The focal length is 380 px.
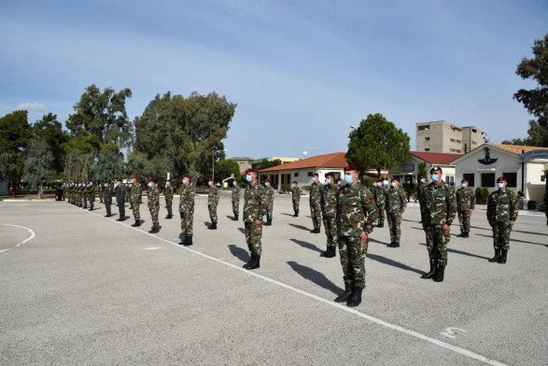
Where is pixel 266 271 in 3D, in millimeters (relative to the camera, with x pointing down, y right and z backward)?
(1728, -147, -7437)

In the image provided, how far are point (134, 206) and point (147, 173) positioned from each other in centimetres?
3352

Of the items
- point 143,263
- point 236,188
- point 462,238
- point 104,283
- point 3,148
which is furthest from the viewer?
point 3,148

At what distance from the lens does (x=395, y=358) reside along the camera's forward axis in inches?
148

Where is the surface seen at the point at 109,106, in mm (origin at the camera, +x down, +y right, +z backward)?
(-12954, -27990, -64515)

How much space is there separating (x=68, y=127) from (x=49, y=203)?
34.0 m

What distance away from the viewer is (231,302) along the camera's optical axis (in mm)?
5449

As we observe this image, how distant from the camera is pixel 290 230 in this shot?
14051mm

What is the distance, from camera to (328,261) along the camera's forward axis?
27.6 feet

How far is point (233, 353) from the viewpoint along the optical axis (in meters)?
3.84

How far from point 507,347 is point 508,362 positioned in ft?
1.27

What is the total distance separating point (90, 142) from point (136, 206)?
160ft

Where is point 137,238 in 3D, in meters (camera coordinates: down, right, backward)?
(1.76, -4.31, -11.98)

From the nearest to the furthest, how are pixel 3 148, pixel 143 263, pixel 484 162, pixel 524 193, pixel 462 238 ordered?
pixel 143 263 < pixel 462 238 < pixel 524 193 < pixel 484 162 < pixel 3 148

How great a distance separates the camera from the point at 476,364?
3.65 m

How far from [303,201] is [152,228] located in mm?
24862

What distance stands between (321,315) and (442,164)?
43069mm

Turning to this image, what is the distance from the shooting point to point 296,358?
3.73 meters

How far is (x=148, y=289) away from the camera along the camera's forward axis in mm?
6132

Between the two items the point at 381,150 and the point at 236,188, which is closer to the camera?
the point at 236,188

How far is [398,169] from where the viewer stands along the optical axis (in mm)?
46001

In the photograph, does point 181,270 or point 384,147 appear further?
point 384,147
